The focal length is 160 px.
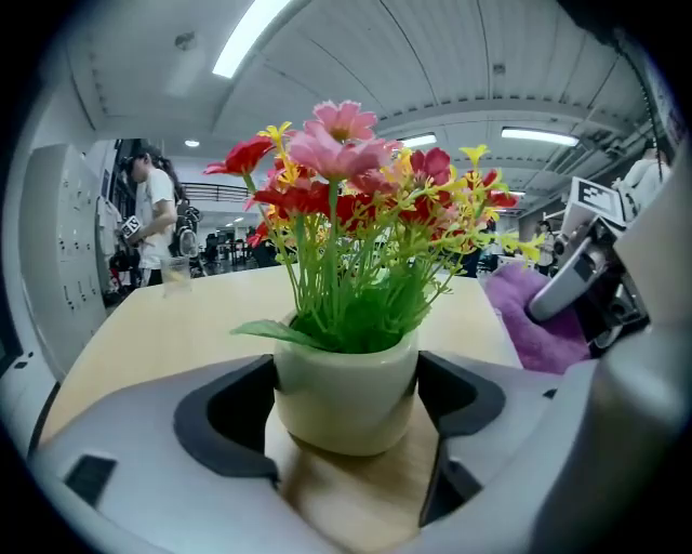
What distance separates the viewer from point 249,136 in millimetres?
2175

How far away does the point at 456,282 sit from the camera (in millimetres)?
592

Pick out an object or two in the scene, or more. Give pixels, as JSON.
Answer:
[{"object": "pot", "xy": [347, 394]}, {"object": "person", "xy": [151, 218]}]
